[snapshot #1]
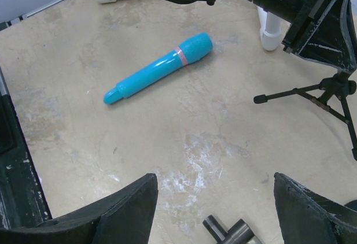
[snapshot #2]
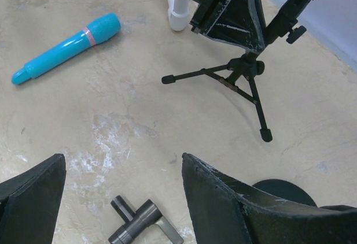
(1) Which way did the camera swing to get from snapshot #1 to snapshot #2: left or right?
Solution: right
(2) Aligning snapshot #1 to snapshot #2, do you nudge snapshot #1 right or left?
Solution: left
